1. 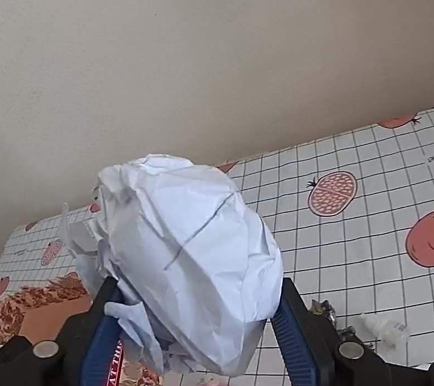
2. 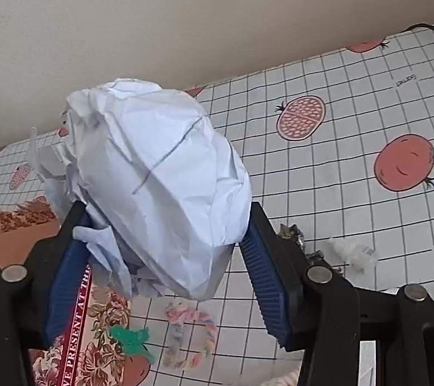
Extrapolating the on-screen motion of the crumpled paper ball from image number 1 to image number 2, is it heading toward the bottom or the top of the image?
the top

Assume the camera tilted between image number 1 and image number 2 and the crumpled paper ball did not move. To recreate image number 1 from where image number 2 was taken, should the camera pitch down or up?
up

